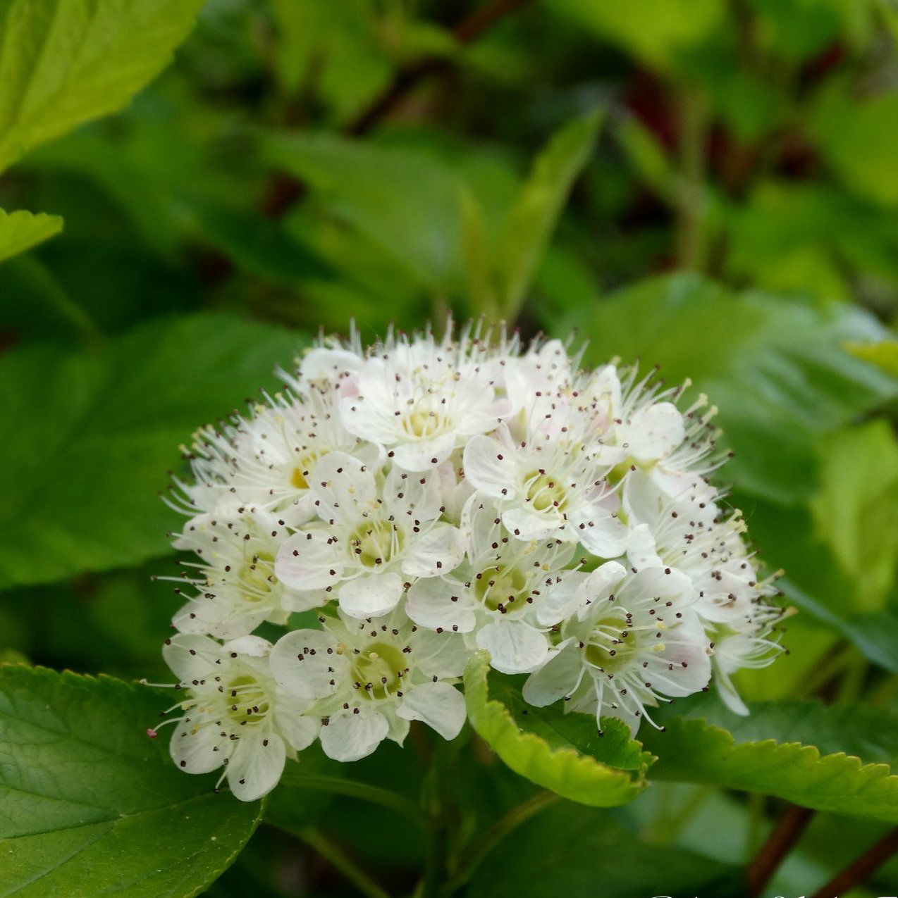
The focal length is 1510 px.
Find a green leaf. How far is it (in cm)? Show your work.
Position in the image: (540, 208)
Edge pixels: (500, 313), (594, 110)
Size in the image = sqrt((594 - 500)**2 + (313 - 110)**2) = 224 px
Physical size ~ 2.0 cm
Distance = focal length * physical size / size in the image = 1510 * 2.0 / 224 = 13.5 cm
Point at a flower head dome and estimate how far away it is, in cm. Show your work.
Position in the image: (453, 549)
Edge pixels: (179, 590), (736, 513)
Size in the image = sqrt((736 - 179)**2 + (590 - 513)**2) = 562 px
Physical size ~ 3.4 cm
Distance = focal length * physical size / size in the image = 1510 * 3.4 / 562 = 9.1 cm
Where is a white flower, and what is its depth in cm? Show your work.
Position in the image: (270, 454)
Edge pixels: (180, 490), (342, 425)
Size in the image = sqrt((342 - 180)**2 + (490 - 425)**2) = 175 px
Physical size ~ 1.1 cm
Distance = focal length * physical size / size in the image = 1510 * 1.1 / 175 = 9.5 cm
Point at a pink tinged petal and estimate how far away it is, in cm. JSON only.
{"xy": [306, 663], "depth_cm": 8.8}
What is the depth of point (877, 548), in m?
0.122
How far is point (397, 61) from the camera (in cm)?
15.5
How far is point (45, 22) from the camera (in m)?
0.101
